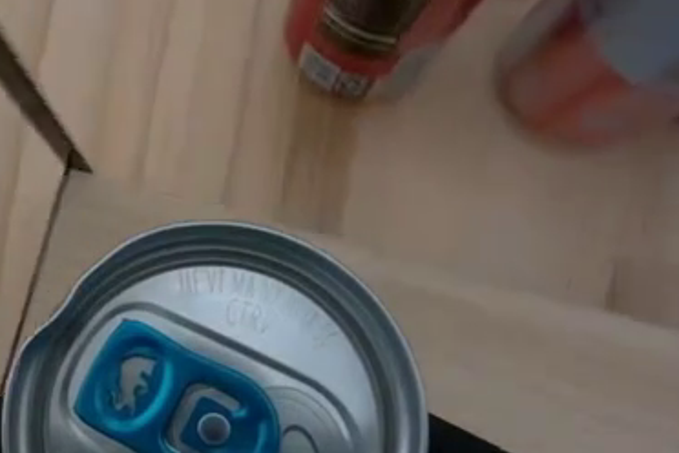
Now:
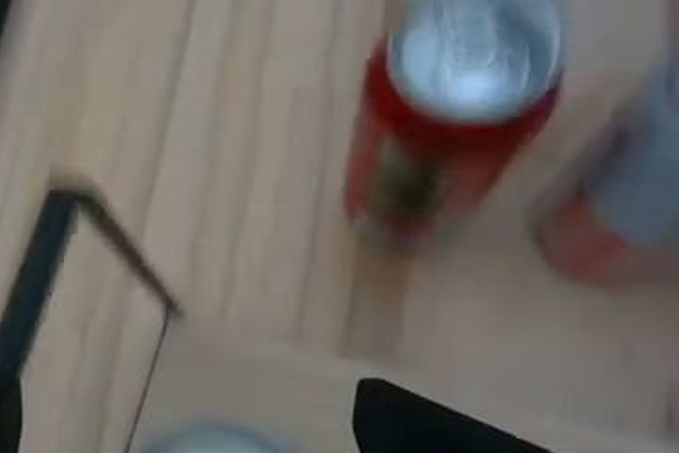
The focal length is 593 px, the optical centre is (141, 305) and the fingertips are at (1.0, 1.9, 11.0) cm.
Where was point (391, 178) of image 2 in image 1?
out of view
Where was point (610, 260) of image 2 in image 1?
[590, 112]
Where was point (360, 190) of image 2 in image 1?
[306, 19]
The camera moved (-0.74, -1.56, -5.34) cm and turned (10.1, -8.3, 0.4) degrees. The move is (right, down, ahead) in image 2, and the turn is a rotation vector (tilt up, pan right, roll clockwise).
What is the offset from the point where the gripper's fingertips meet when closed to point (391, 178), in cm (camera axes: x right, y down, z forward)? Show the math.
In image 1: out of view, so can't triangulate
Depth by eye ≈ 23.9 cm
Right of the camera = (x - centre x) × depth / focal length = (391 - 141) × 23.9 / 593 = 10.1 cm
Down from the camera = (y - centre y) × depth / focal length = (178 - 305) × 23.9 / 593 = -5.1 cm
Offset = (right, down, depth) - fingertips = (10.1, -5.1, 23.9) - (1.0, 1.9, 11.0) = (9.1, -7.0, 12.9) cm
Between the fingers? no
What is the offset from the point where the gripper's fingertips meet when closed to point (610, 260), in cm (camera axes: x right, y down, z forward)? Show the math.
In image 1: (590, 112)
Lens distortion: small
Without the rotation = (590, 112) rotated by (-10.1, 8.3, -0.4) degrees = (716, 202)
Disparity in x = 716 - 610 = 106 px
Pixels from centre = 716 - 141 = 575 px
Depth = (focal length × move right - pixels from centre × move ahead) / disparity = (593 × (-0.74) - 575 × (-5.34)) / 106 = (-438.82 - (-3070.5)) / 106 = 2631.68 / 106 = 24.8 cm
Right of the camera ≈ 19.9 cm
Down from the camera ≈ -1.9 cm
Offset = (right, down, depth) - fingertips = (19.9, -1.9, 24.8) - (1.0, 1.9, 11.0) = (18.9, -3.8, 13.8) cm
Between the fingers? no
